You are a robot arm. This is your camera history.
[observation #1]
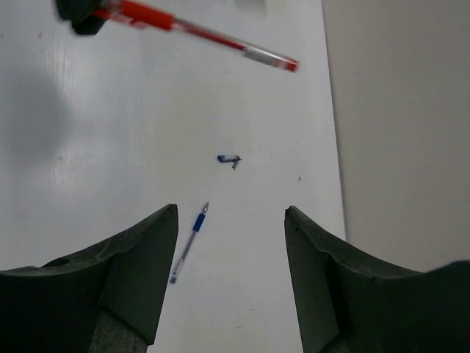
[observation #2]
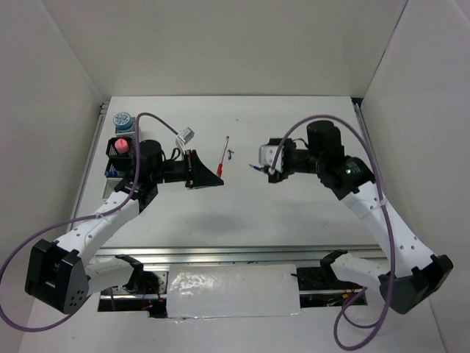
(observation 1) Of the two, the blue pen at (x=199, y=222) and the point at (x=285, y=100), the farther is the point at (x=285, y=100).
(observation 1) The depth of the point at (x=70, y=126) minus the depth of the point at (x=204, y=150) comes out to -116 millimetres.
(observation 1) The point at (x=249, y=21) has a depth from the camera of 595 millimetres.
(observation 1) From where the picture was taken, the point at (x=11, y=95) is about 343 millimetres away.
